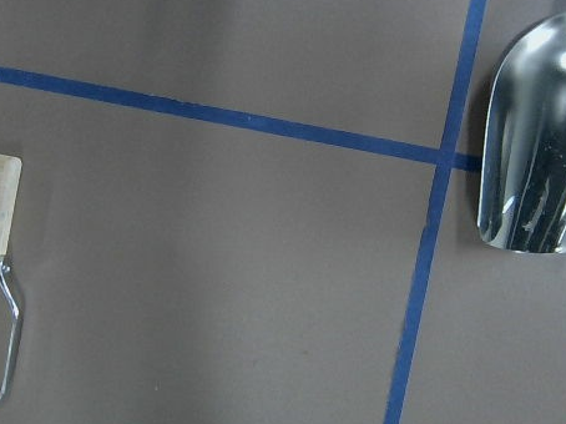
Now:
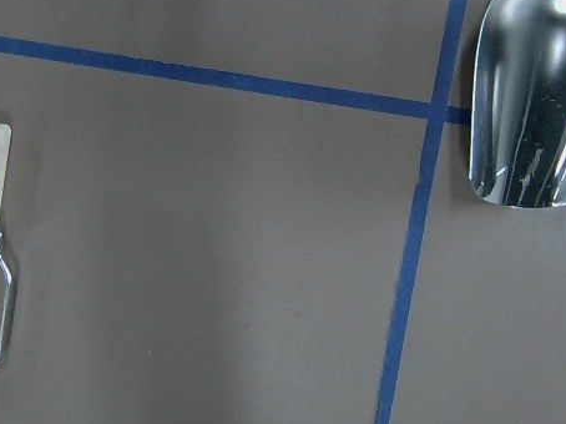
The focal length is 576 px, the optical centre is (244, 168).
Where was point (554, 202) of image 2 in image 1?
[556, 249]
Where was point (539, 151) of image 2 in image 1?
[542, 199]
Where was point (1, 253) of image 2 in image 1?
[9, 287]
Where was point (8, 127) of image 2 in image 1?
[19, 160]
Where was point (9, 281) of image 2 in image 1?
[16, 315]
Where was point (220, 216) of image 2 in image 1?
[230, 254]
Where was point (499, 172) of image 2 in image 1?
[504, 218]
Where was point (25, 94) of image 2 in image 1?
[37, 127]
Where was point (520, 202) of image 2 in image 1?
[525, 248]
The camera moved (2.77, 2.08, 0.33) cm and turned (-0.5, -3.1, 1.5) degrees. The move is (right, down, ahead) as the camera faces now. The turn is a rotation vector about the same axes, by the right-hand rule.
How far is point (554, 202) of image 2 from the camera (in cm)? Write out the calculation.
In image 1: (556, 249)
Lens distortion: small
Corrected for the turn = (556, 249) rotated by (0.5, 3.1, -1.5) degrees = (599, 238)
Disparity in x = 599 - 554 = 45 px
Pixels from centre = 599 - 244 = 355 px
Depth = (focal length × move right - pixels from centre × move ahead) / disparity = (576 × 2.77 - 355 × 0.33) / 45 = (1595.52 - 117.15) / 45 = 1478.37 / 45 = 32.9 cm
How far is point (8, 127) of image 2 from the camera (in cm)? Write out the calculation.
In image 1: (19, 160)
Lens distortion: small
Corrected for the turn = (19, 160) rotated by (0.5, 3.1, -1.5) degrees = (54, 161)
Disparity in x = 54 - 8 = 46 px
Pixels from centre = 54 - 244 = -190 px
Depth = (focal length × move right - pixels from centre × move ahead) / disparity = (576 × 2.77 - (-190) × 0.33) / 46 = (1595.52 - (-62.7)) / 46 = 1658.22 / 46 = 36.0 cm
